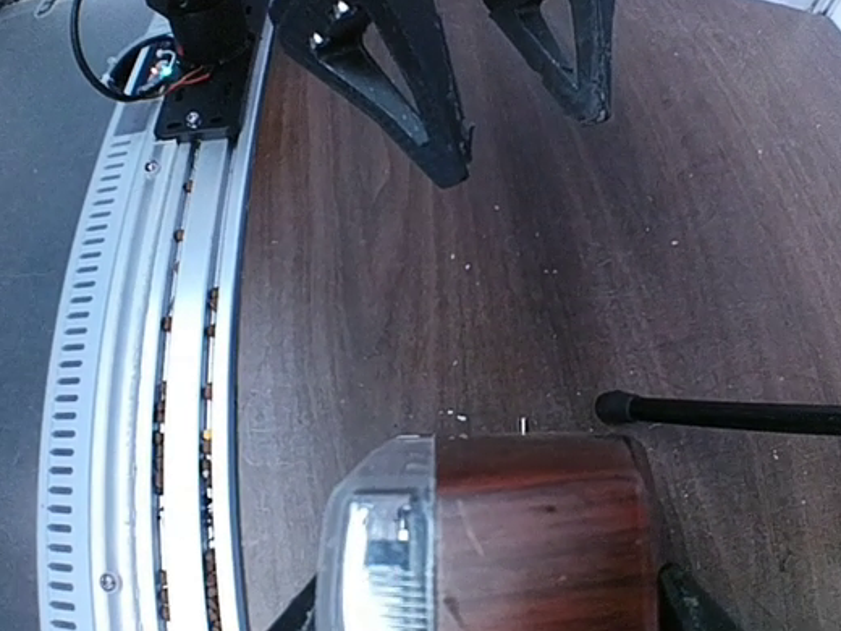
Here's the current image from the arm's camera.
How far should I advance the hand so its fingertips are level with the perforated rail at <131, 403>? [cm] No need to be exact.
16 centimeters

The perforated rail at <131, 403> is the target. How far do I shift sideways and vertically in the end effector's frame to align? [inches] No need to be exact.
8 inches to the left and 3 inches down

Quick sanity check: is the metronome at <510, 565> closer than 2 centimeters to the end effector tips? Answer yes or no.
no

